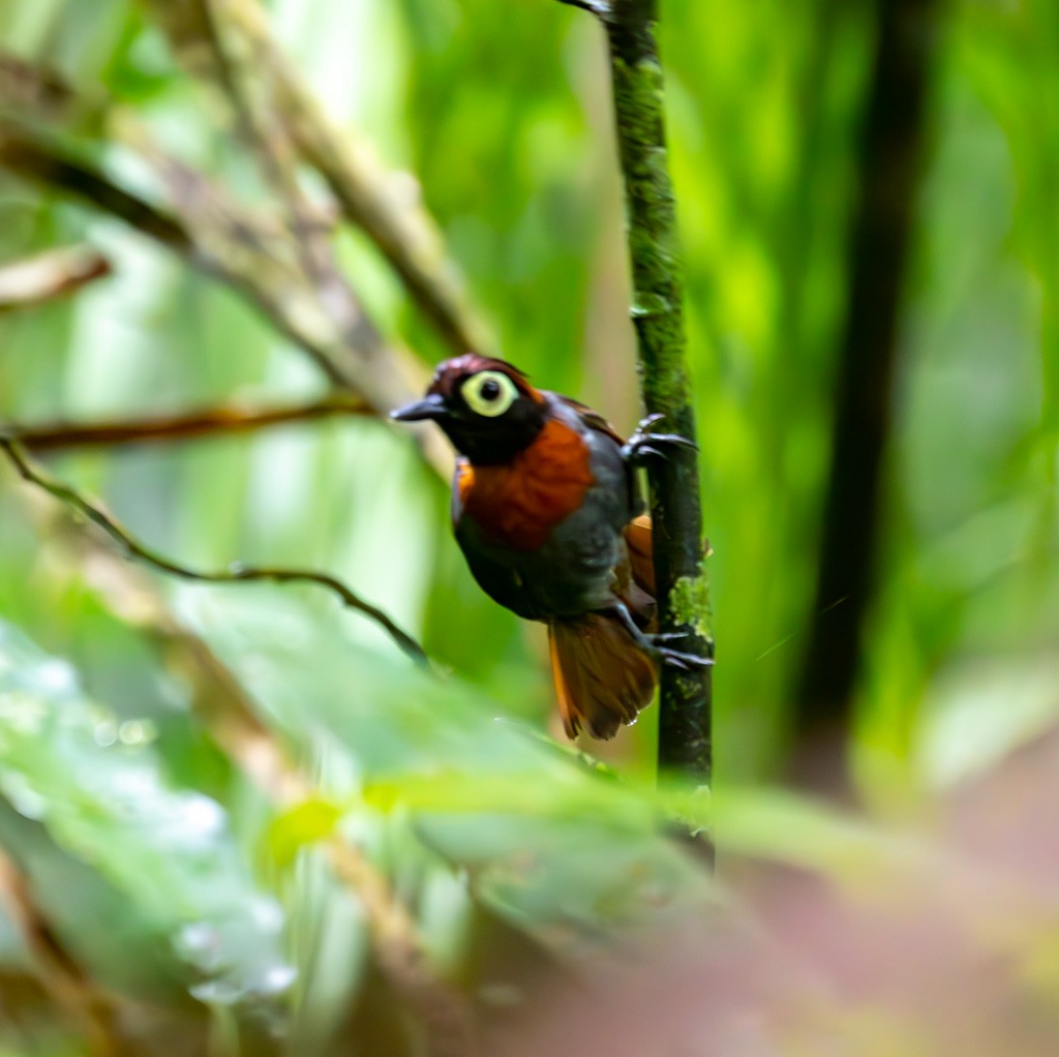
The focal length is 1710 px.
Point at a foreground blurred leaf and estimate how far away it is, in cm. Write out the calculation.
Pixel: (457, 777)
Endpoints: (182, 595), (673, 912)
Span in the image = √((673 - 182)² + (912 - 595)²) = 584 px
True span ≈ 13.0 cm
Distance = focal length · true span / span in the image = 1710 · 13.0 / 584 = 38.1 cm
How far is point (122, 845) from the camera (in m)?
0.515
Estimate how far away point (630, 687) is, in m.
0.354
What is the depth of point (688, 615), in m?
0.336
